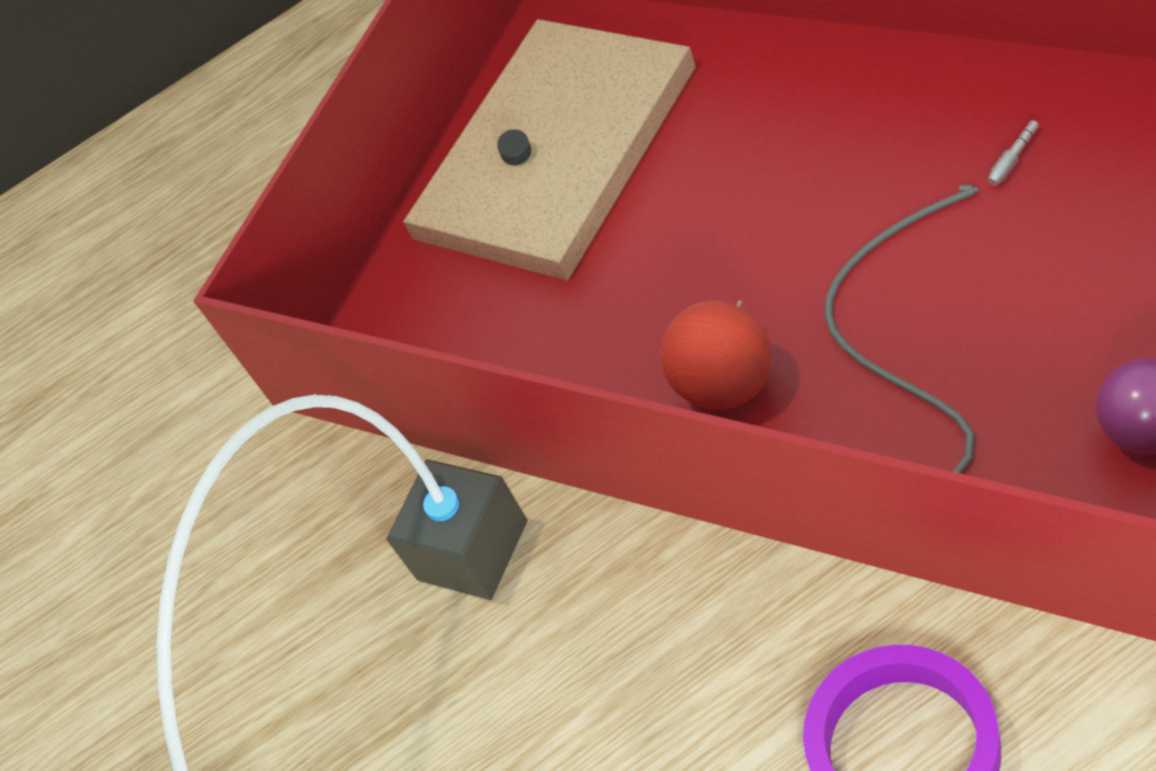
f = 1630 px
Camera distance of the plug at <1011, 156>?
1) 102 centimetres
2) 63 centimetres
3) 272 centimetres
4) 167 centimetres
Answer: 1)
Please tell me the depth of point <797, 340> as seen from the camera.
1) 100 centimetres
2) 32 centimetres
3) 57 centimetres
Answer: 1)
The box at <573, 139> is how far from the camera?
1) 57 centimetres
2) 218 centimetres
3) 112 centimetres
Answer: 3)
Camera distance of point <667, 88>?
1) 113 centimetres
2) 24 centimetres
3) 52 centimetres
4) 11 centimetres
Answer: 1)
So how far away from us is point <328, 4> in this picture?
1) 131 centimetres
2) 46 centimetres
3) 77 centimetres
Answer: 1)
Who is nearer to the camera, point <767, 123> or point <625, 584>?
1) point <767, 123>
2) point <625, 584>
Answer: 2)
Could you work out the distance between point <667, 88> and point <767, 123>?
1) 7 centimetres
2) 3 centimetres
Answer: 1)
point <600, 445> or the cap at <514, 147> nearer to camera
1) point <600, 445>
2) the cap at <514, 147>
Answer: 1)
